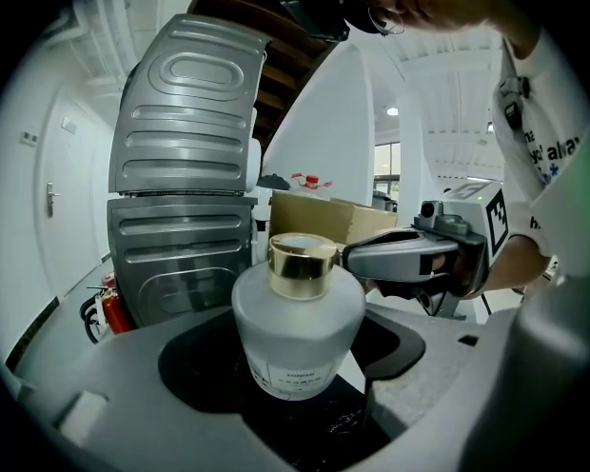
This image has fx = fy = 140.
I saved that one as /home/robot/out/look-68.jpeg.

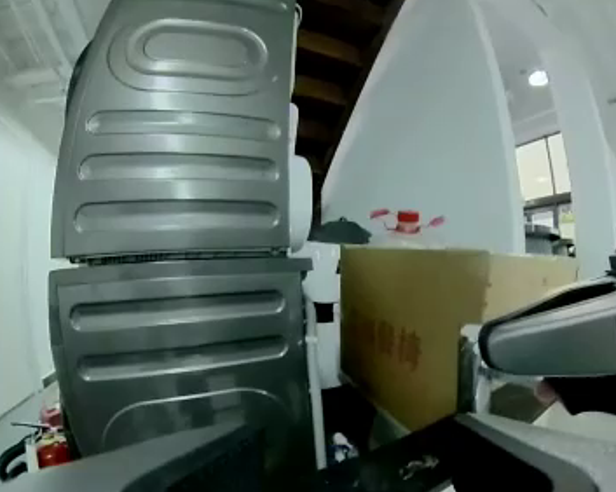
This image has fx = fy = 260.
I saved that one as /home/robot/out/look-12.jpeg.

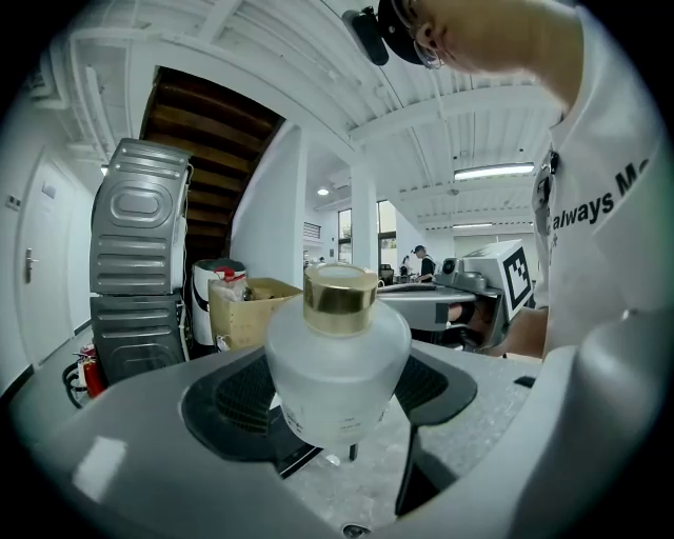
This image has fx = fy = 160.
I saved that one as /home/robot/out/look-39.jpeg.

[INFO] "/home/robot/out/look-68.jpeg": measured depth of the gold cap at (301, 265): 5.3 centimeters
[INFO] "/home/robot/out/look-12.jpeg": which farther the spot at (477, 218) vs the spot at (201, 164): the spot at (477, 218)
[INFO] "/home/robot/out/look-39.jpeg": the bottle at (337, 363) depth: 6.7 centimeters
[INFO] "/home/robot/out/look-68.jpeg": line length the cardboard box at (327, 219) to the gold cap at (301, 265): 49.9 centimeters
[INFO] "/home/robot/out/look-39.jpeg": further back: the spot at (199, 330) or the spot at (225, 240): the spot at (225, 240)
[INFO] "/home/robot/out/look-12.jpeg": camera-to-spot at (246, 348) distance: 50.4 centimeters
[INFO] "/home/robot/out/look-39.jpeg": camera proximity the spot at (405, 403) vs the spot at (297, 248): the spot at (405, 403)
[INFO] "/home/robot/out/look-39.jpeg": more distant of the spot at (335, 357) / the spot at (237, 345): the spot at (237, 345)
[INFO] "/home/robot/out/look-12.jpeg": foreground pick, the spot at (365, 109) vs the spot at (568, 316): the spot at (568, 316)
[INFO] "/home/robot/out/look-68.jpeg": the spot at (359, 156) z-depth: 92.9 centimeters
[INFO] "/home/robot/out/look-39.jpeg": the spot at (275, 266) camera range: 137.9 centimeters
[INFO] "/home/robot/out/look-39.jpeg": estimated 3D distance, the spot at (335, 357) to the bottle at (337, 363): 0.3 centimeters
